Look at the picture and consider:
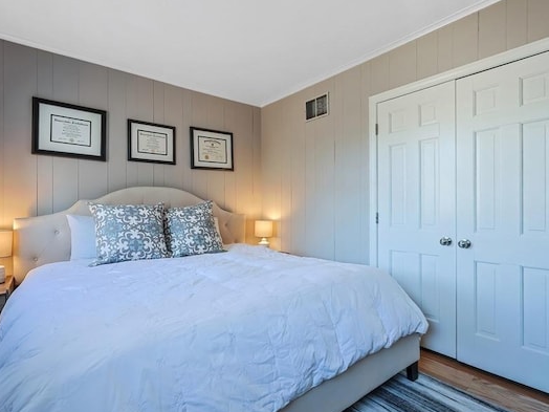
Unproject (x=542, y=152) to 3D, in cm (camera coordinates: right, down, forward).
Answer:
(160, -32, 183)

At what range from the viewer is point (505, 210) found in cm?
199

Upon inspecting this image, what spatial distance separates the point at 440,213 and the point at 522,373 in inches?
43.8

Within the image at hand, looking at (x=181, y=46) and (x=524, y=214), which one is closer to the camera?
(x=524, y=214)

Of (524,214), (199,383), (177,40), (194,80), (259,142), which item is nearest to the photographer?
(199,383)

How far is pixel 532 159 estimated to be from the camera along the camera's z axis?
6.15ft

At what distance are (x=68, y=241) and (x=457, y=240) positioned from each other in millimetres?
3074

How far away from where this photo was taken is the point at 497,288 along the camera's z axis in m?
2.04

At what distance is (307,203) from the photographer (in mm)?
3466

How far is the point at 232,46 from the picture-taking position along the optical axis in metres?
2.65

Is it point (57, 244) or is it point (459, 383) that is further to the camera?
point (57, 244)

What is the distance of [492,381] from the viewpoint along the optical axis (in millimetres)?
2008

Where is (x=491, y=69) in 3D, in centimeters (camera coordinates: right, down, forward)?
(145, -91, 205)

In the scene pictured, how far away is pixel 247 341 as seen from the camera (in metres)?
1.19

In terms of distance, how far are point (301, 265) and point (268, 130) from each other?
8.01 ft

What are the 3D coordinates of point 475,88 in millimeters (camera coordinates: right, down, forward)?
(1391, -813, 2129)

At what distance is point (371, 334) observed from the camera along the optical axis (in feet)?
5.31

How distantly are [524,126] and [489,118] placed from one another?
0.21 m

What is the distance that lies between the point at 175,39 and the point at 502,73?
7.85 feet

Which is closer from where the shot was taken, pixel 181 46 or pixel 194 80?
pixel 181 46

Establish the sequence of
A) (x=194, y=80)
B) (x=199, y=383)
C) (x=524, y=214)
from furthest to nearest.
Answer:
(x=194, y=80), (x=524, y=214), (x=199, y=383)

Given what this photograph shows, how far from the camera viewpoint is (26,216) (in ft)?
8.59

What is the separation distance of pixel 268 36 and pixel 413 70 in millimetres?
1194
